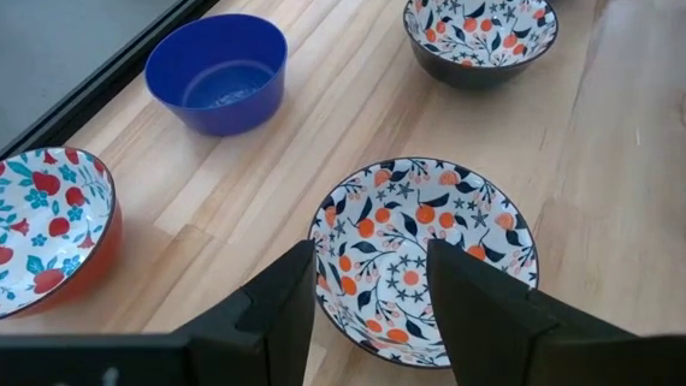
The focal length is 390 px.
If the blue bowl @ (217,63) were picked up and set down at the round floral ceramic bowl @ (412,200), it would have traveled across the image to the right.
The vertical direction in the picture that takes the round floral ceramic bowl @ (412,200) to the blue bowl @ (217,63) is up.
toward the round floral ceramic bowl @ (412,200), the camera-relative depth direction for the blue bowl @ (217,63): closer
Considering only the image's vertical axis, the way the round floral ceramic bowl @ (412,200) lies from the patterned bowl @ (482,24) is down.
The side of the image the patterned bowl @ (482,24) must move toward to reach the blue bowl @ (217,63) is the left.
